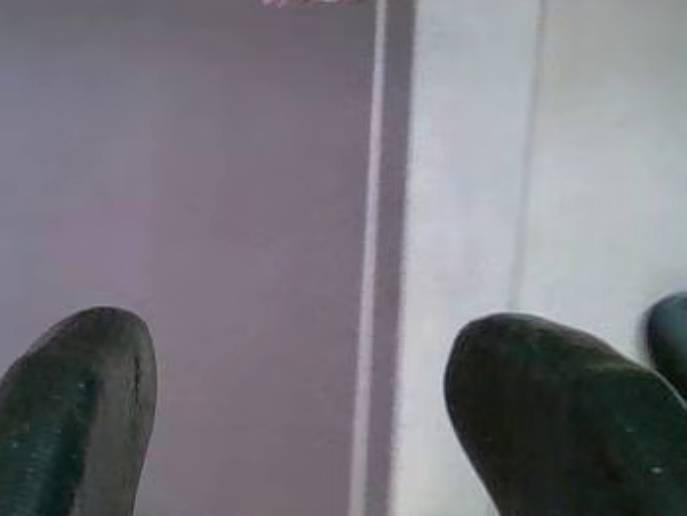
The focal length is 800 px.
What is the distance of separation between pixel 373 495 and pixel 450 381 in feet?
1.88

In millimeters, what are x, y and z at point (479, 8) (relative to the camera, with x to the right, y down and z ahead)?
(111, -206, 687)

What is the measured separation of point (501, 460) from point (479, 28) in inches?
25.18

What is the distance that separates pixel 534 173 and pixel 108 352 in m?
0.63

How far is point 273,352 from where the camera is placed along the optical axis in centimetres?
64.5

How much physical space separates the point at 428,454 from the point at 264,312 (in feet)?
0.58

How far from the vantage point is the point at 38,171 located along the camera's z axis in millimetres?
652

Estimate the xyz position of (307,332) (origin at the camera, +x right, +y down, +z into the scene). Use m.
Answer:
(-0.030, 0.060, 0.646)

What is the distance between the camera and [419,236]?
673 millimetres

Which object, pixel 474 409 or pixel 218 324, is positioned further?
pixel 218 324

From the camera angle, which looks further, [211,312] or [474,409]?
[211,312]

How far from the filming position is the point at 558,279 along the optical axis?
675 millimetres

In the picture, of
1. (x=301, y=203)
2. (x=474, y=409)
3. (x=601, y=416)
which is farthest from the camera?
(x=301, y=203)

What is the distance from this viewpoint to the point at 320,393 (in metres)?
0.65

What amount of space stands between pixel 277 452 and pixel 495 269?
9.19 inches

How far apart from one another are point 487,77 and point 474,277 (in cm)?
16.5

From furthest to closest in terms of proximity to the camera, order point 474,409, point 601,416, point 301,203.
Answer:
point 301,203 > point 474,409 > point 601,416

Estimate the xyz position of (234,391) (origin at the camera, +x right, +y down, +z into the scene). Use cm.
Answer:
(-8.9, 10.9, 64.4)

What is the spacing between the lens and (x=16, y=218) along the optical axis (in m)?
0.65

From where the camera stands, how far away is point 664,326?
0.67 meters

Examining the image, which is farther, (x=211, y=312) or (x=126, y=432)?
(x=211, y=312)

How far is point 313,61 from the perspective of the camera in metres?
0.65

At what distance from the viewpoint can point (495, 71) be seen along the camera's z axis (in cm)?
68.4
